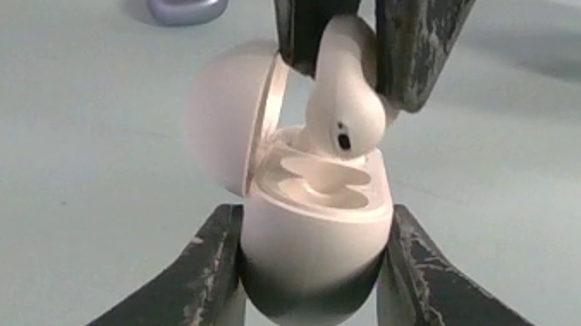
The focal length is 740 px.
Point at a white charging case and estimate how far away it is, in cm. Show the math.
Position in the image: (318, 196)
Opposite edges: (241, 45), (350, 314)
Size in the image = √((350 − 241)² + (314 − 45)²) = 290 px
Actual size ≈ 4.8 cm
Depth = focal length × actual size ÷ size in the image = 740 × 4.8 ÷ 290 = 12.2 cm
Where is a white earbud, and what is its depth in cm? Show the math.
Position in the image: (349, 114)
Opposite edges: (339, 157), (367, 24)
Size in the image = √((367 − 339)² + (157 − 24)²) = 136 px
Actual size ≈ 2.3 cm
Depth = focal length × actual size ÷ size in the image = 740 × 2.3 ÷ 136 = 12.5 cm
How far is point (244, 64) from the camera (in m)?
0.124
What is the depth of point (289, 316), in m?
0.118
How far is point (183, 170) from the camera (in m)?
0.494
